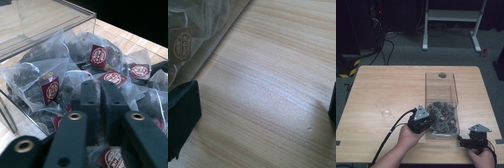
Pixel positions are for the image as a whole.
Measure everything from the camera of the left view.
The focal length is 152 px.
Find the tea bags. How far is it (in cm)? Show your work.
Location: (49, 87)
Edges: (32, 63), (38, 108)
Size in the image = √((38 - 32)² + (108 - 63)²) = 45 px
Actual size ≈ 3.7 cm
Depth = focal length × actual size / size in the image = 152 × 3.7 / 45 = 12.5 cm
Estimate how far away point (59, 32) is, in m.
0.15
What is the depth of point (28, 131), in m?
0.15
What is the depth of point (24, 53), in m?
0.14
